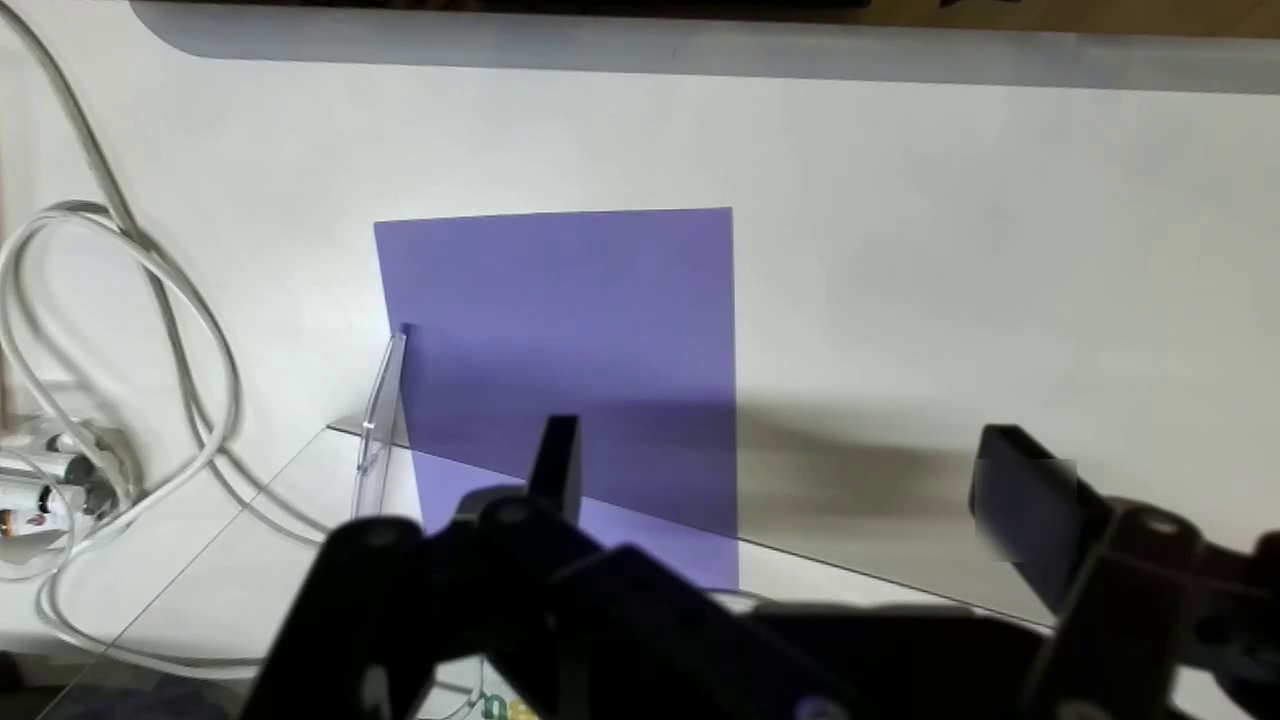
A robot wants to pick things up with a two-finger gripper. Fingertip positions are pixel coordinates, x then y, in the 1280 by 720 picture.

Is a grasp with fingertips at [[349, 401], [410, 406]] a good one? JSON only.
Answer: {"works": true}

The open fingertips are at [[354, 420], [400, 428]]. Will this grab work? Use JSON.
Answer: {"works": true}

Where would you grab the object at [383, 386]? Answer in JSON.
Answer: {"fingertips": [[355, 426], [396, 435]]}

